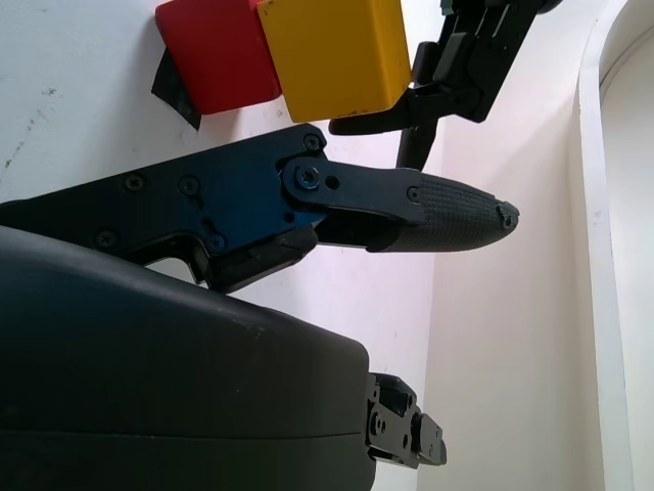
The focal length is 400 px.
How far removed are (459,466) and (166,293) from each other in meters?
0.581

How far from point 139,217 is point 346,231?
4.7cm

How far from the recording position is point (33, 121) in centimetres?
12.1

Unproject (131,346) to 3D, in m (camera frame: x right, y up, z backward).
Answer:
(-0.028, -0.014, -0.055)

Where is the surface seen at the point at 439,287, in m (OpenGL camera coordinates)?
(0.155, -0.061, -0.599)

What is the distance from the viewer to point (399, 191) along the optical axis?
0.312 ft

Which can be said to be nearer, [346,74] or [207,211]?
[207,211]

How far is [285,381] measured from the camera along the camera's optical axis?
0.074 m

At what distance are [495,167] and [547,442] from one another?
404mm

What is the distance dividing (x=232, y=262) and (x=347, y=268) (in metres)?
0.250

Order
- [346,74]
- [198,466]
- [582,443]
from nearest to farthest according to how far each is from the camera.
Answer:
1. [198,466]
2. [346,74]
3. [582,443]

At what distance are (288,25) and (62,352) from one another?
13.3 cm

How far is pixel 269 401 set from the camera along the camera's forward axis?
0.071 m

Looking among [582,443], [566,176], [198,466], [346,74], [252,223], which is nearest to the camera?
[198,466]

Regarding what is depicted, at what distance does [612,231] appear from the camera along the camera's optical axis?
60.6 cm

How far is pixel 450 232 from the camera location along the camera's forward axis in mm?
103

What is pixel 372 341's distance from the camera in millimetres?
379

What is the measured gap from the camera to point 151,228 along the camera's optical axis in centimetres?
7.5

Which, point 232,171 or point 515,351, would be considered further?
point 515,351

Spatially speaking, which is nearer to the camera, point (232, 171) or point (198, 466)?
point (198, 466)

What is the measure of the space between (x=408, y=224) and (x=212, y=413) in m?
0.059

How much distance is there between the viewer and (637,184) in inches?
24.12

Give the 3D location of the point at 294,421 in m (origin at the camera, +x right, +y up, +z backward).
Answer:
(-0.008, -0.033, -0.075)
